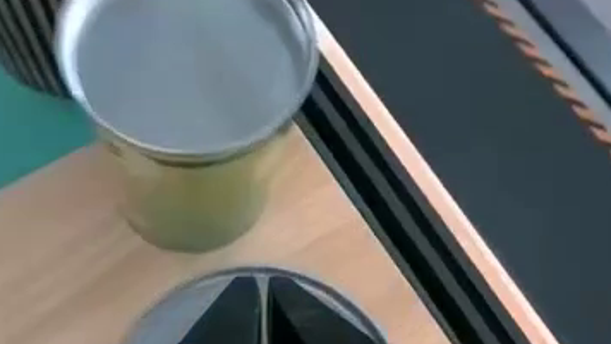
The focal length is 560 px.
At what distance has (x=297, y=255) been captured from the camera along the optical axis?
0.736 feet

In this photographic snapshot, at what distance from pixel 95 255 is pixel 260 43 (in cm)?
11.2

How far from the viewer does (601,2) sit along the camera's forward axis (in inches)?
60.57

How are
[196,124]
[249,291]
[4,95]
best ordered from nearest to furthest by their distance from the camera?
[249,291] < [196,124] < [4,95]

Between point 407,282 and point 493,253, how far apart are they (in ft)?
0.240

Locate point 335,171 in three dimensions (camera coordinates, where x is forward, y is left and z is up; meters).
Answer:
(0.263, -0.013, 0.000)

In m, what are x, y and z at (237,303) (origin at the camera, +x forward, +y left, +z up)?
(0.089, 0.011, -0.021)

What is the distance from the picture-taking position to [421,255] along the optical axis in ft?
0.815

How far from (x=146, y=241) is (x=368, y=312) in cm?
9.1

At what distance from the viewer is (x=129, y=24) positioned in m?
0.145

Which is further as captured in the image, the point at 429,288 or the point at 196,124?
the point at 429,288

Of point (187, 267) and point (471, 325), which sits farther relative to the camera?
point (471, 325)

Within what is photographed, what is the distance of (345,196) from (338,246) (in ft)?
0.071

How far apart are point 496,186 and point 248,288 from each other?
23.2cm

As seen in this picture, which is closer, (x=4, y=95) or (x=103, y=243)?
(x=103, y=243)

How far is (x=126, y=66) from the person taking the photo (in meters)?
0.140

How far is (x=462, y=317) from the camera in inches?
9.47

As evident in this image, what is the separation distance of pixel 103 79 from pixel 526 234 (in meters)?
0.230

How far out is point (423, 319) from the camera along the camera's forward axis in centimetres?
22.5

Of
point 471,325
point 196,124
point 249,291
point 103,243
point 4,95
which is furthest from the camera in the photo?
point 4,95

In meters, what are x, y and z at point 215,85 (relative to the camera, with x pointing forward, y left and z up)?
(0.144, 0.023, 0.022)

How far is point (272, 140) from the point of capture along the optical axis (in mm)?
146

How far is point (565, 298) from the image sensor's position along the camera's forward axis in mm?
286
